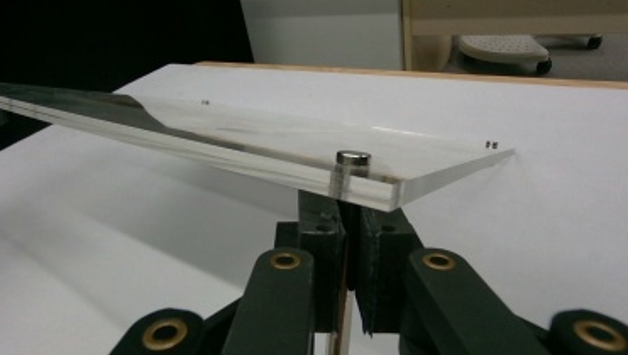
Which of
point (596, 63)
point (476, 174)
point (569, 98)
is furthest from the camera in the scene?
point (596, 63)

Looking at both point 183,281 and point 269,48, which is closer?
point 183,281

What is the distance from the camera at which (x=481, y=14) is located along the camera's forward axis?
119.4cm

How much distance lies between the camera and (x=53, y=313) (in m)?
0.22

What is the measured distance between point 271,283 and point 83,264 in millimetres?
244

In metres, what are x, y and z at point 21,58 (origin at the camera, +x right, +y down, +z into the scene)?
(-0.703, -0.287, 0.864)

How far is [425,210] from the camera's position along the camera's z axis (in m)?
0.24

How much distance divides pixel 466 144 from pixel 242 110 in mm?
235

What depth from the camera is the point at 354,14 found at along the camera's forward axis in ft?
4.46

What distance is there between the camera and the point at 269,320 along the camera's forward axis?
55mm

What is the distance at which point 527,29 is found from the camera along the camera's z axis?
3.802ft

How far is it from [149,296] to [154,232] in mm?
60

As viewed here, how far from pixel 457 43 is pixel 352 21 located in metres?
0.67

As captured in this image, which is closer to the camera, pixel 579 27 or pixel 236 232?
pixel 236 232

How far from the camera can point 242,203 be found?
27.4 cm

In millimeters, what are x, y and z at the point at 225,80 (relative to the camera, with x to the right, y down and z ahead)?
(-119, -132, 497)

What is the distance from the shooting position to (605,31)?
3.506ft

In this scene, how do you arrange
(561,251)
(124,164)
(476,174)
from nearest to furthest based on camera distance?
(561,251) → (476,174) → (124,164)

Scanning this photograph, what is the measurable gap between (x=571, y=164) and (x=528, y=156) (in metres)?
0.03

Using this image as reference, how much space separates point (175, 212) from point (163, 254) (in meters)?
0.04

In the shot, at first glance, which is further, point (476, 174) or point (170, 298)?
point (476, 174)

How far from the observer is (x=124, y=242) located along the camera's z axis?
0.26 m

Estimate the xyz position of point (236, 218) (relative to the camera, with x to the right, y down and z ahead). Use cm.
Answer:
(-5.6, 3.0, 26.1)
